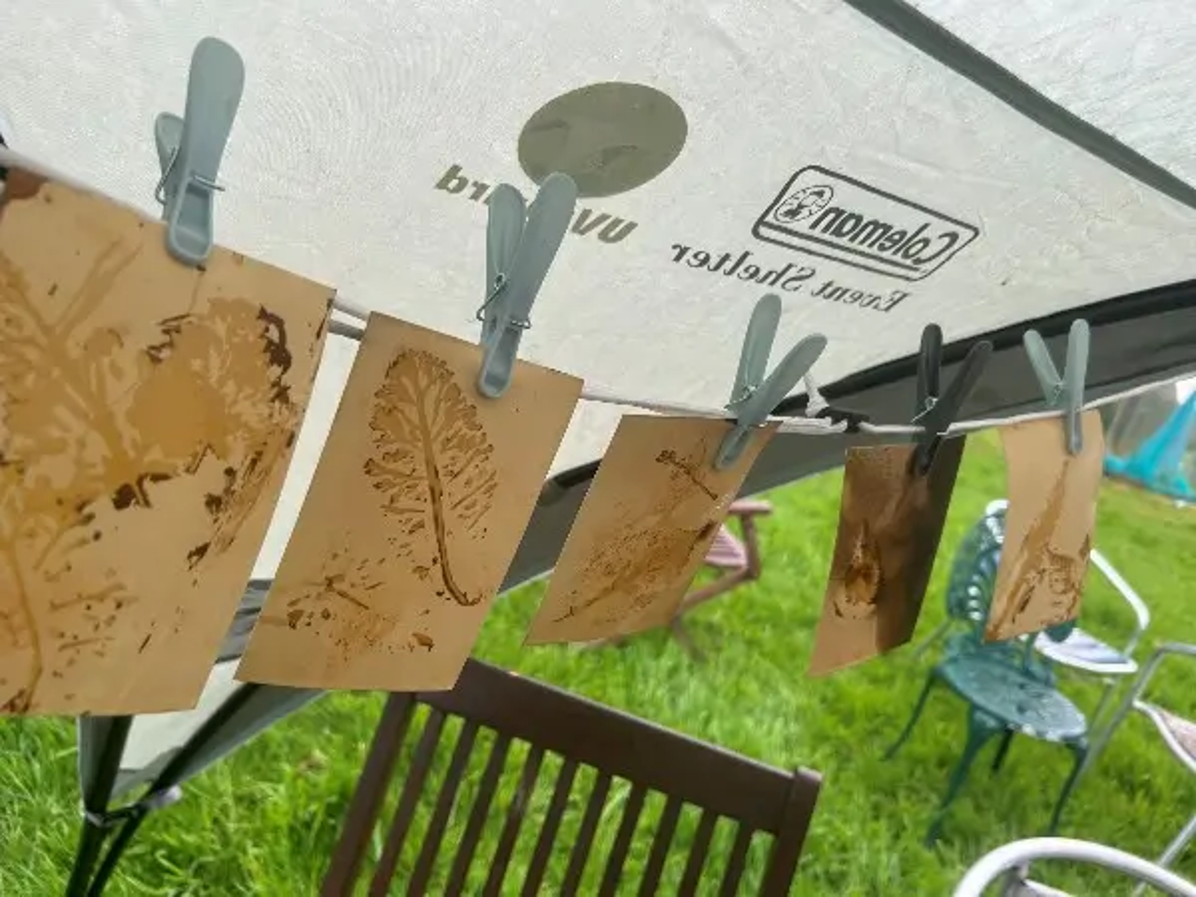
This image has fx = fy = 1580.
- Camera distance of the brown paper sheet at column 409, row 515? Round it.
- About 25 inches.
- Find the depth of point column 150, row 411. Round it.
- It's 22 inches away.
- Tell me how far it is between the brown paper sheet at column 409, row 515 and point column 714, row 459. Round it.
- The distance is about 7 inches.
- distance from camera to the grey clothespin at column 198, row 150? Round it.
- Depth: 22 inches.
